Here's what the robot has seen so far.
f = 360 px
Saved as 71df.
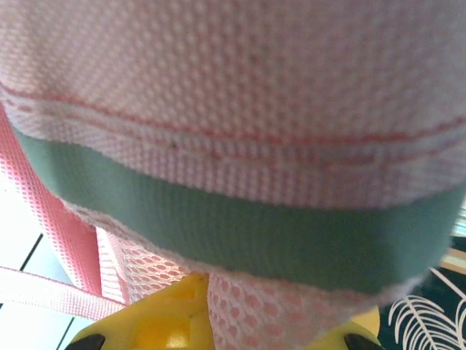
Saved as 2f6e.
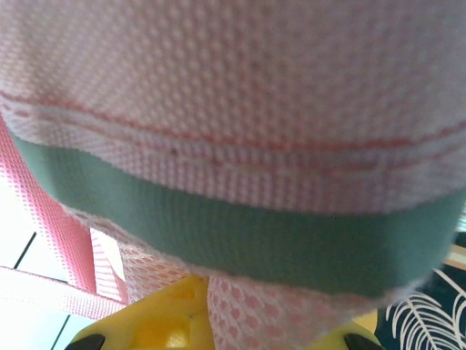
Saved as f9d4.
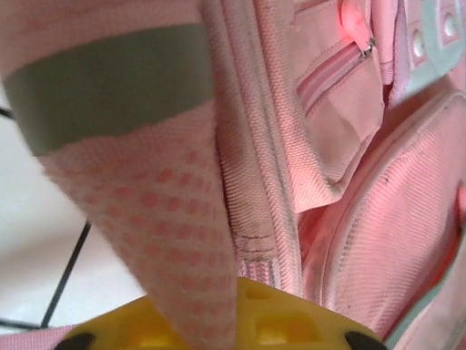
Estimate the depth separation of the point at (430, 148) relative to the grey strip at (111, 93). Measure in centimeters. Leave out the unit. 16.4
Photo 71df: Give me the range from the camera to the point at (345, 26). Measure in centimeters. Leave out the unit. 5.1
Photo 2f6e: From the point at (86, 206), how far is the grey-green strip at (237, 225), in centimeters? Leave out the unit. 3.2
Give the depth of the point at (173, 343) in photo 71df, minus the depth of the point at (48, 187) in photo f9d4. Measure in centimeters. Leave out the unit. -11.3
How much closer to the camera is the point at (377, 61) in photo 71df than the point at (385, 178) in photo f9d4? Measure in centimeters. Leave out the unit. 12.4
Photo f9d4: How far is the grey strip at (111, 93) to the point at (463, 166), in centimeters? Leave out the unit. 28.7
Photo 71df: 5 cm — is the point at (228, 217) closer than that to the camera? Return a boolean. false
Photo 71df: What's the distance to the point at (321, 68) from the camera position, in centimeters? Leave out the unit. 5.3
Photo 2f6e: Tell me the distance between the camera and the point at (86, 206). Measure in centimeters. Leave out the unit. 7.0
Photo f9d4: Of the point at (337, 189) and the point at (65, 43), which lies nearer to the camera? point at (65, 43)
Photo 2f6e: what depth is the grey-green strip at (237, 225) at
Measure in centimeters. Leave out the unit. 6.1
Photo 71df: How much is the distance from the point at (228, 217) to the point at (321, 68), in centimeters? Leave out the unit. 2.7
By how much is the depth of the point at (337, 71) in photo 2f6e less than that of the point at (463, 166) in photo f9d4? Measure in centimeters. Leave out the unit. 21.8
